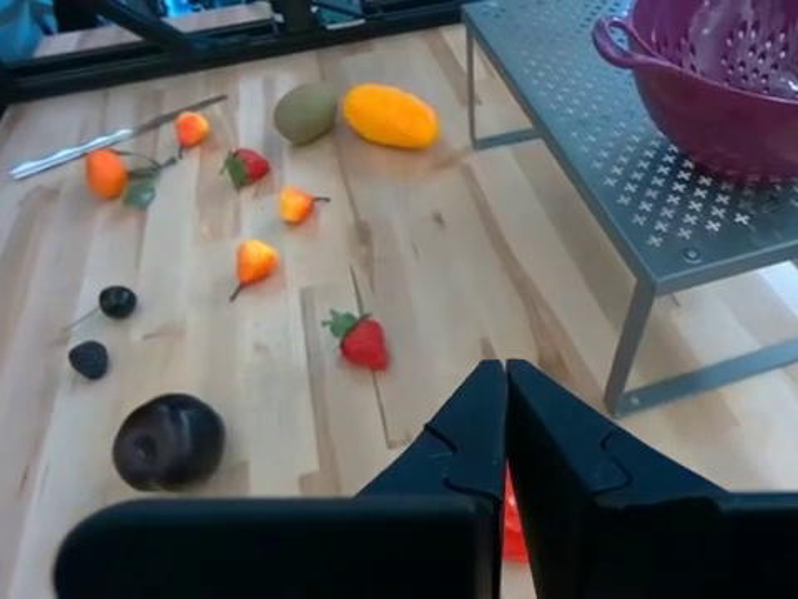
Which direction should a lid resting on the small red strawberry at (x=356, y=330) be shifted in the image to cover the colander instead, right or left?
right
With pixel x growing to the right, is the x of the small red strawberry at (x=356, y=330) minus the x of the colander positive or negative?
negative
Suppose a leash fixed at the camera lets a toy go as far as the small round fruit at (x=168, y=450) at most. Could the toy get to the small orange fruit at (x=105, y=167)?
no
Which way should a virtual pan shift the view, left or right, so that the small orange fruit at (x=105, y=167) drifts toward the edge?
right
